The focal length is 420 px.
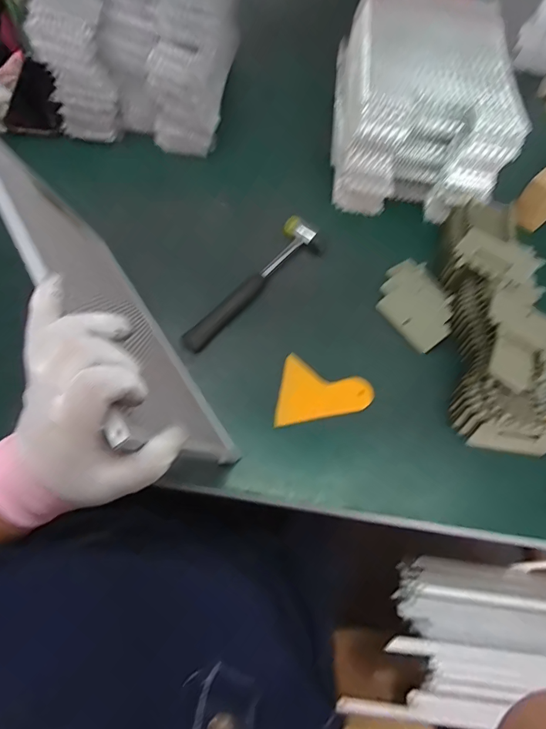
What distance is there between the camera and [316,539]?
55.5 centimetres

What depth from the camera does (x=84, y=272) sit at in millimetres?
511

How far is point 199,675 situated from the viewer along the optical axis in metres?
0.20

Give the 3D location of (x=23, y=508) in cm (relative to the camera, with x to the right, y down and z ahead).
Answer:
(-15.7, 9.1, 26.3)

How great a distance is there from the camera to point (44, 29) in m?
0.50

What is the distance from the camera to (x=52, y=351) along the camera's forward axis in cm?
24.3

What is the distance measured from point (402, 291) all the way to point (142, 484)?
15.59 inches

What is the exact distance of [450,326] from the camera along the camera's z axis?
501 millimetres

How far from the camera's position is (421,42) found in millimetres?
568

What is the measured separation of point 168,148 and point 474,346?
0.51m

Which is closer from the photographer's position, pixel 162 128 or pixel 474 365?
pixel 474 365

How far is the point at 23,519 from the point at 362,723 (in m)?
0.57

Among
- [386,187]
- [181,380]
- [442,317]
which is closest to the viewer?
[181,380]

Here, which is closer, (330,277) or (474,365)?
(474,365)

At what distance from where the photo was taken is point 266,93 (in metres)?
0.89

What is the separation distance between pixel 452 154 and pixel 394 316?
0.24m

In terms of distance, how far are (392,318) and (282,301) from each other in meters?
0.15

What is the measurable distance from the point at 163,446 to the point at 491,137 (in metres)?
0.53

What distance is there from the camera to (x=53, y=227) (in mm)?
450

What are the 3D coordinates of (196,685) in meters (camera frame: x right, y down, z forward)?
(-0.037, 0.153, 0.199)

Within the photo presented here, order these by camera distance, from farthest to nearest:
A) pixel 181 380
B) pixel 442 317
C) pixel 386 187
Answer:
pixel 386 187, pixel 442 317, pixel 181 380

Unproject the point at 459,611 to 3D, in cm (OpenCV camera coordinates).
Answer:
(21.8, 28.9, 48.9)
